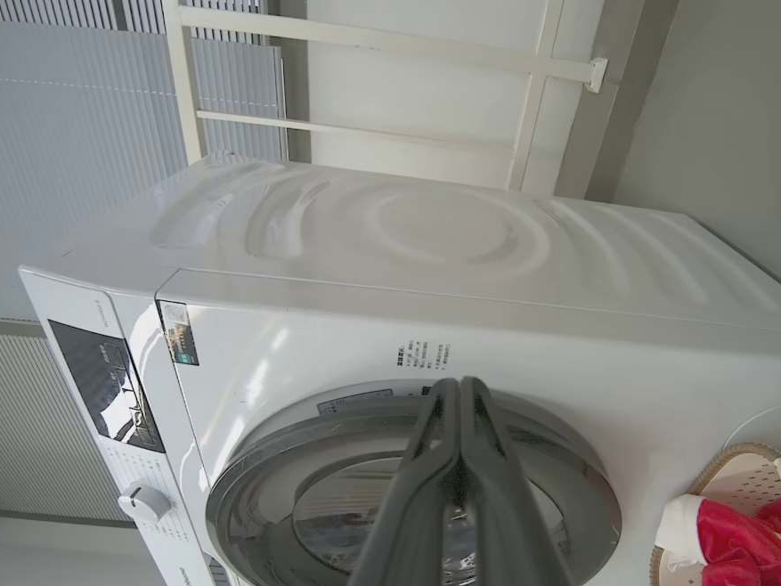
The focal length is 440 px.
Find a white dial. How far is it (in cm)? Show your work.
Location: (143, 501)
Edge pixels: (125, 489), (161, 516)
Size in pixels = √((161 - 125)² + (516 - 489)²) = 45 px
Actual size ≈ 5.4 cm
Depth = focal length × actual size / size in pixels = 440 × 5.4 / 45 = 52.8 cm
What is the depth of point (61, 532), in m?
1.96
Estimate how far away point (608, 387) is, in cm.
43.1
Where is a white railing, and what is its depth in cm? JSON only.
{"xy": [535, 63], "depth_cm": 105.8}
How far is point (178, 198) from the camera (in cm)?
54.5
